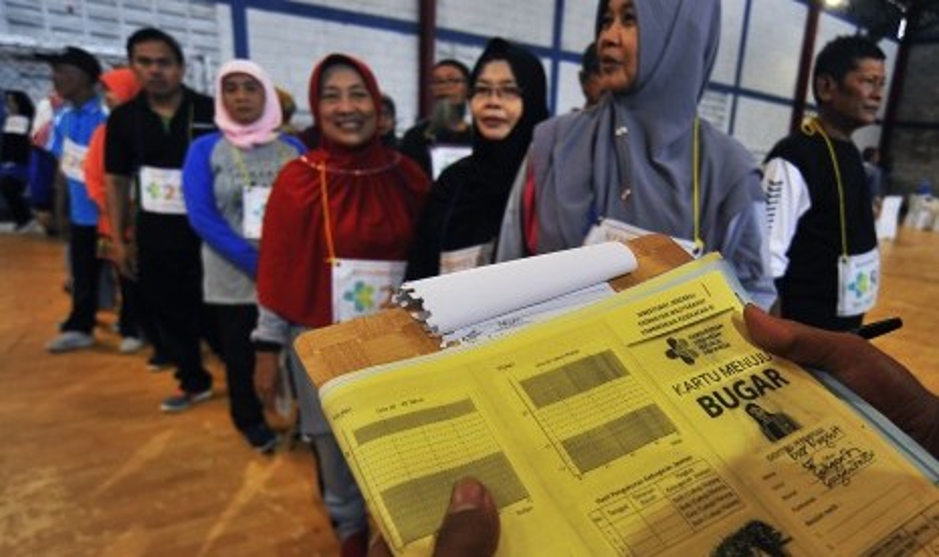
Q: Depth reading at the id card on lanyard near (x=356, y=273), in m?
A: 1.89 meters
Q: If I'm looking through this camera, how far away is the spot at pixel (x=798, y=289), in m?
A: 2.08 meters
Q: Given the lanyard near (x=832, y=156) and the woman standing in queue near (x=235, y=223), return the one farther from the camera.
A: the woman standing in queue
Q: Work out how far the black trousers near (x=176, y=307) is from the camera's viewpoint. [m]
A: 2.89 meters
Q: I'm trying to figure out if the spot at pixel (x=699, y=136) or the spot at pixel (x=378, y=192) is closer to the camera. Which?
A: the spot at pixel (x=699, y=136)
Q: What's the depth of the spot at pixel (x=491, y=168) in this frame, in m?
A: 1.85 meters
